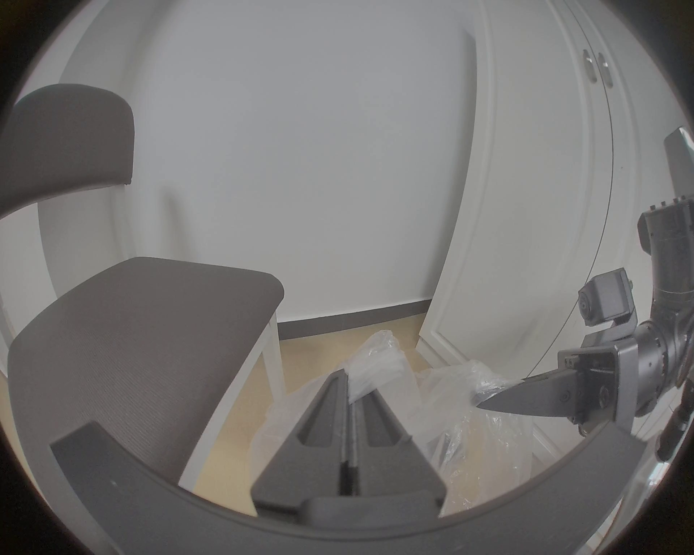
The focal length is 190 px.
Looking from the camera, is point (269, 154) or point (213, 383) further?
point (269, 154)

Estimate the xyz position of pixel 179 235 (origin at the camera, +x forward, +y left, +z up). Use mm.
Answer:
(418, 490, 124)

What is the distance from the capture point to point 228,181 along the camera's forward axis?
42.1cm

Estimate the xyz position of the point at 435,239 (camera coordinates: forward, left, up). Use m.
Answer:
(0.803, -0.399, 0.176)

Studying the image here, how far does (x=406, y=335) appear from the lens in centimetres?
83.1

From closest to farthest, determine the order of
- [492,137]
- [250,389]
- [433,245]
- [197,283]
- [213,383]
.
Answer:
[213,383] → [197,283] → [492,137] → [250,389] → [433,245]

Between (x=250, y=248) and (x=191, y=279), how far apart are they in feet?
1.09

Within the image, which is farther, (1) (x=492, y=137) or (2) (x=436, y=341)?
(2) (x=436, y=341)

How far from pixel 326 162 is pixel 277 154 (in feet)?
0.48

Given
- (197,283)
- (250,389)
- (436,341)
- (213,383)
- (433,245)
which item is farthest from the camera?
(433,245)

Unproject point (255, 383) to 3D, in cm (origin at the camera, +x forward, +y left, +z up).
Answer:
(52.2, 30.3, -34.3)

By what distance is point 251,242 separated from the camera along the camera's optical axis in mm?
521

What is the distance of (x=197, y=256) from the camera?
46.6 cm

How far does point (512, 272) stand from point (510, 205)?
17.2 centimetres

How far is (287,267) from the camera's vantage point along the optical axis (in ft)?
1.97

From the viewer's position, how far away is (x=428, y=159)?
0.61 m

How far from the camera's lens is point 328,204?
562 mm

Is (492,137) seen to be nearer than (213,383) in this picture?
No

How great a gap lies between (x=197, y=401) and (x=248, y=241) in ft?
1.66

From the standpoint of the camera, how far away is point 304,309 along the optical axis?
0.70 metres

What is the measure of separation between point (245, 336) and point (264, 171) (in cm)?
47.0

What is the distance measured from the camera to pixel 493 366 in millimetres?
422

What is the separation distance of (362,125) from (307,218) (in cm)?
34.3
